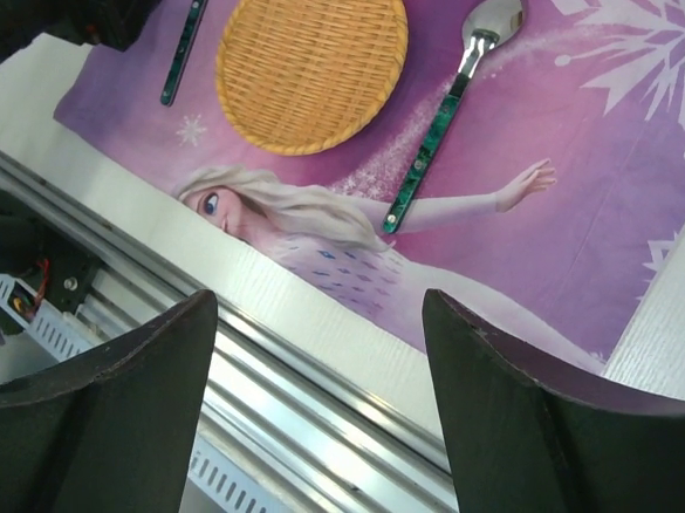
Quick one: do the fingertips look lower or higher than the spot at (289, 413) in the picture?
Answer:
higher
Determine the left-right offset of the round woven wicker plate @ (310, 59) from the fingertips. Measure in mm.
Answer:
12 mm left
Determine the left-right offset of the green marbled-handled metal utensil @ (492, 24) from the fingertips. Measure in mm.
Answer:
128 mm right
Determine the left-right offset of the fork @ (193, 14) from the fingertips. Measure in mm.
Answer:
132 mm left
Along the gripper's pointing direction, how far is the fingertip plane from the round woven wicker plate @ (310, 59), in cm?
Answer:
29.4 cm
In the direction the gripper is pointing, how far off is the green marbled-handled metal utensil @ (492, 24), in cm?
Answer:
26.6 cm
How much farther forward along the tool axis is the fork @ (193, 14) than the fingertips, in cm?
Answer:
38.4 cm
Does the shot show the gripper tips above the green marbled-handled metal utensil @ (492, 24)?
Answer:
no
